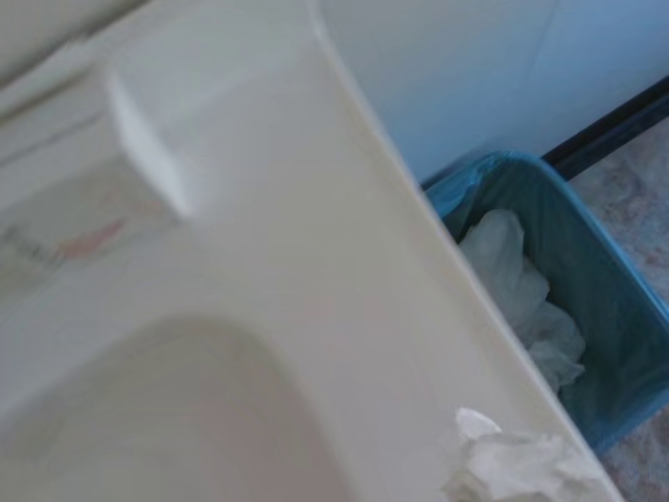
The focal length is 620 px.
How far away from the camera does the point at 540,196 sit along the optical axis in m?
0.795

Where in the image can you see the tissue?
(512, 465)

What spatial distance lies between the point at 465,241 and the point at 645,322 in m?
0.261

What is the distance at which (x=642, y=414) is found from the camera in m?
0.725

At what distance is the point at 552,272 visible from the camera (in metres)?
0.880

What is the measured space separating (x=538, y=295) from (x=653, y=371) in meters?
0.194

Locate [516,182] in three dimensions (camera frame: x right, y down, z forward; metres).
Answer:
(0.224, -0.093, 0.810)

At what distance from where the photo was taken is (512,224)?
0.877m

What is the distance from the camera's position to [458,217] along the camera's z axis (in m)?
0.844

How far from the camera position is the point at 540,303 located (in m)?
0.918

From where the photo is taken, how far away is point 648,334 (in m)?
0.749

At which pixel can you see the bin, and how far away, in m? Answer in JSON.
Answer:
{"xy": [585, 303], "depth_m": 0.845}

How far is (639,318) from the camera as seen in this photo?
753 millimetres

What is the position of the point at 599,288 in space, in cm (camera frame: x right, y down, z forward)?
(32.3, 4.2, 79.7)

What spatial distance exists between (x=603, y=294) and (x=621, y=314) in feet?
0.104
